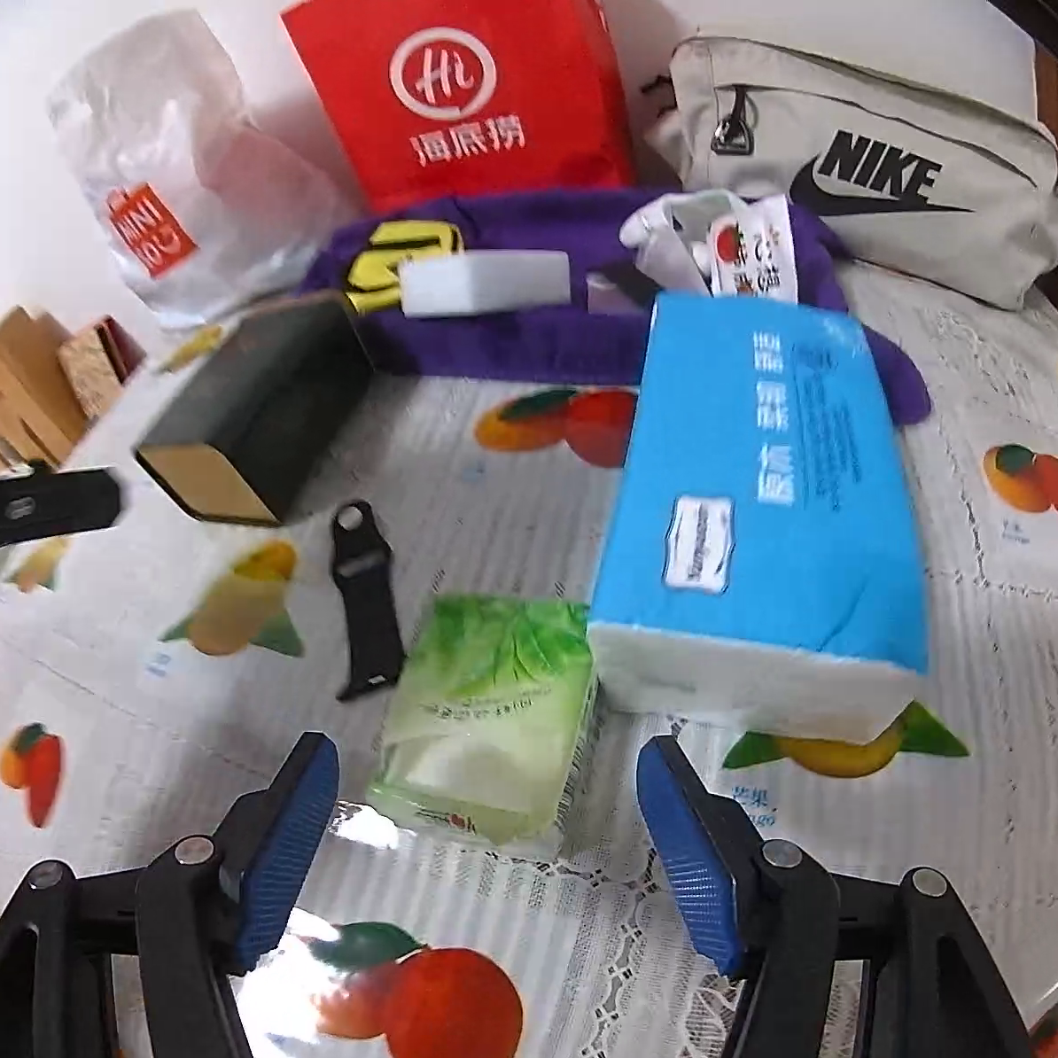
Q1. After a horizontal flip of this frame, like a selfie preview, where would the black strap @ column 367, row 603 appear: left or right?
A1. right

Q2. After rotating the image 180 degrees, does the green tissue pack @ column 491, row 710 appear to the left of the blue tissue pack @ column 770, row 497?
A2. no

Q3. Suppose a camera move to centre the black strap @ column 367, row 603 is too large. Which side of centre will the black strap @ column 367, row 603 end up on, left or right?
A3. right

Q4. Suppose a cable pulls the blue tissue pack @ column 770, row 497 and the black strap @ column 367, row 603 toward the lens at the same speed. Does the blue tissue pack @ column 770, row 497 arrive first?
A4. yes

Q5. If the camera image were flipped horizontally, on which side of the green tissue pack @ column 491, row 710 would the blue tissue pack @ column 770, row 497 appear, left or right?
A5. left

